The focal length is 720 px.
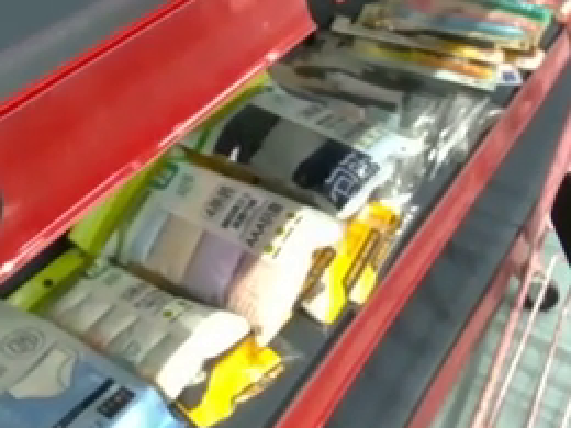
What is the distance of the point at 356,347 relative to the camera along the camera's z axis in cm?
68.2

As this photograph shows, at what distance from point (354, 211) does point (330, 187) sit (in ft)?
0.105

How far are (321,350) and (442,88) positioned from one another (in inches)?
14.94

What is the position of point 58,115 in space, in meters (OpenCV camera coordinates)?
(-0.065, -0.028, 0.200)

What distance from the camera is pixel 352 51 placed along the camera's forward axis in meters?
0.978

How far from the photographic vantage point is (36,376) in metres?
0.561

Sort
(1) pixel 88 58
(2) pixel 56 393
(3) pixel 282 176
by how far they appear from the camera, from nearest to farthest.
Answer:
(1) pixel 88 58 < (2) pixel 56 393 < (3) pixel 282 176

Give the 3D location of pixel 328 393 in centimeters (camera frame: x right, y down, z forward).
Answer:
(3.7, 16.2, 65.0)

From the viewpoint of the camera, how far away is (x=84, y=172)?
0.209 meters

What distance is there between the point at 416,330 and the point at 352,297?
519mm

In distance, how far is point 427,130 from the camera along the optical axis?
83.0 centimetres

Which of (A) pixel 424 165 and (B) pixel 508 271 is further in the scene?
(B) pixel 508 271

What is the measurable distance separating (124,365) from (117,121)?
399 millimetres

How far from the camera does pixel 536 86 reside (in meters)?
1.018

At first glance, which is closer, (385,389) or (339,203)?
(339,203)

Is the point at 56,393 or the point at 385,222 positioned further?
the point at 385,222

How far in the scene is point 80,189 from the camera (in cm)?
20.8

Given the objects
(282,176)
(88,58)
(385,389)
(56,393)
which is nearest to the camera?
(88,58)

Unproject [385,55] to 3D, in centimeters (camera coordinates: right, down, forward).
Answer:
(13.1, -21.2, 98.2)

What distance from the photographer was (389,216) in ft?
2.312

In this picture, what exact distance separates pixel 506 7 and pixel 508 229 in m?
0.428

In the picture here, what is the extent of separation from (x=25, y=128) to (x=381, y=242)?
1.741ft

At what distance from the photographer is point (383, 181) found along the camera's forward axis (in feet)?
2.281
